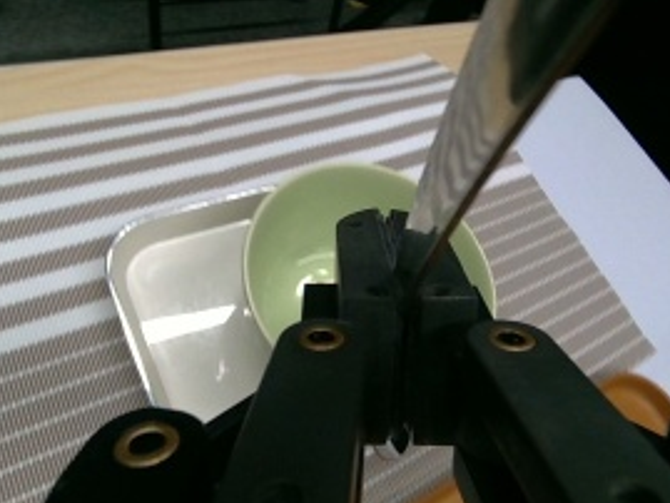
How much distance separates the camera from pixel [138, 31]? Roughly 47.4 in
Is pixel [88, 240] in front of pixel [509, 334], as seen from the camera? No
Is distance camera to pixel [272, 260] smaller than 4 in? No
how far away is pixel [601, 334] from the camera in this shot Roughly 13.9 in
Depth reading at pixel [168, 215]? Roughly 11.1 in
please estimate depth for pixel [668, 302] Roughly 15.3 in
